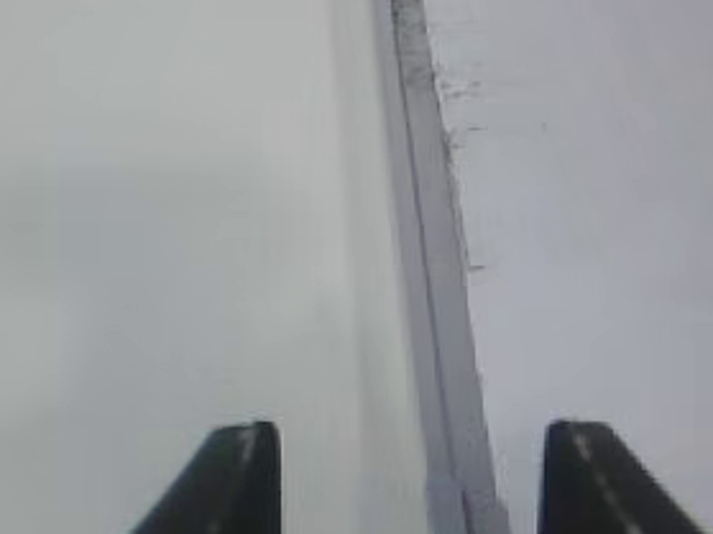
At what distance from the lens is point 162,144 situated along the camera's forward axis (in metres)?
0.437

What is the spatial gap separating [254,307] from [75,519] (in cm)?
8.2

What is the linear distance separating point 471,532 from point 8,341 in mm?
157

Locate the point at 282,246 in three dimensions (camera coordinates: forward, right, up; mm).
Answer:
(408, -24, 7)

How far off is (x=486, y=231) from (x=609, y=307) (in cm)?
4.6

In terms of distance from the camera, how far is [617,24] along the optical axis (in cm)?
44.5

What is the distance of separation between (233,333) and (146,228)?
0.053 m

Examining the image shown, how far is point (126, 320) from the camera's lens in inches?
15.64

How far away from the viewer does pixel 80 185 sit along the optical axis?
0.430m

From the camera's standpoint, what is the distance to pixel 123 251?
1.354 ft

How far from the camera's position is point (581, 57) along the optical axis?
0.438 m

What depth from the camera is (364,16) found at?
0.464m

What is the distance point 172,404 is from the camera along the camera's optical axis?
379 millimetres

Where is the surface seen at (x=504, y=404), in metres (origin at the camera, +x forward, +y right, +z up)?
(0.365, 0.043, -0.040)

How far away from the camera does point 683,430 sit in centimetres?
35.6

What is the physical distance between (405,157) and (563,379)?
98 mm

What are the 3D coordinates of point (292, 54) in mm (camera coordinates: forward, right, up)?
(456, -23, 78)
